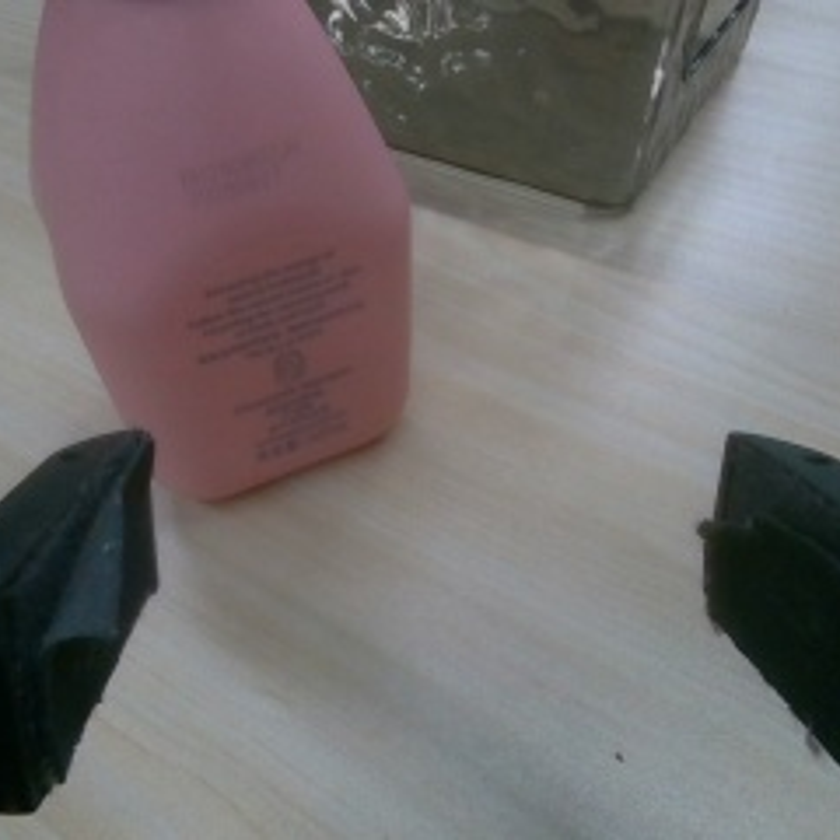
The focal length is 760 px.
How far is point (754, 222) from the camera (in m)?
0.253
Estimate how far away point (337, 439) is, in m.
0.185
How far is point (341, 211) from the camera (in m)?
0.140
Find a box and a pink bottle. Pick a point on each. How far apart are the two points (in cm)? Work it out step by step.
Box: pixel (544, 92), depth ~ 23.8 cm
Pink bottle: pixel (222, 201), depth ~ 12.9 cm
Difference across the image ~ 10.4 cm
Depth difference = 23.8 - 12.9 = 10.9 cm
Straight-line distance = sqrt(difference across the image**2 + depth difference**2) = sqrt(10.4**2 + 10.9**2) = 15.1 cm
